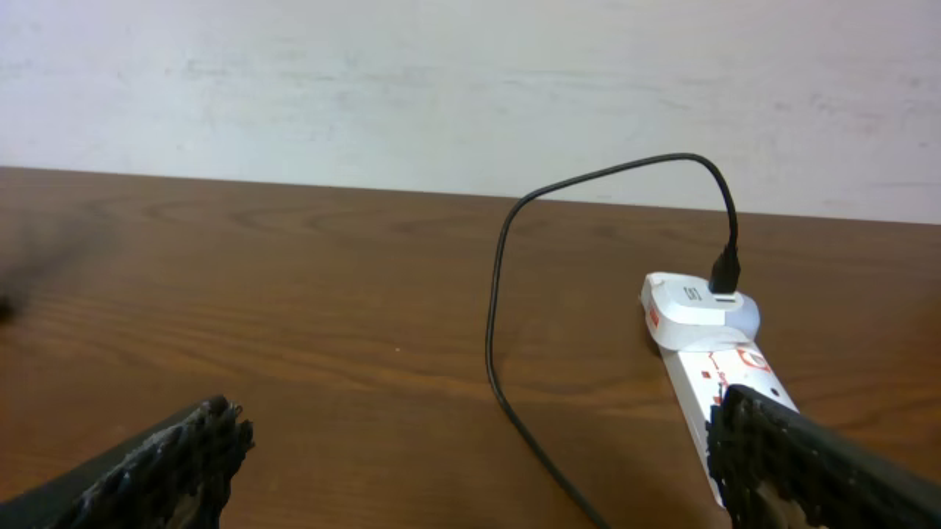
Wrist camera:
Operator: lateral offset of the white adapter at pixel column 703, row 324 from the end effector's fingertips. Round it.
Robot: right: 16 centimetres
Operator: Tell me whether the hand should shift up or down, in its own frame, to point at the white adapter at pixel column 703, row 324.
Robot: down
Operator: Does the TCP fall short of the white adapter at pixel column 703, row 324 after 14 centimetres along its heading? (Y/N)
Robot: Y
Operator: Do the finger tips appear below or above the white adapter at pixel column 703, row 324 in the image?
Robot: below
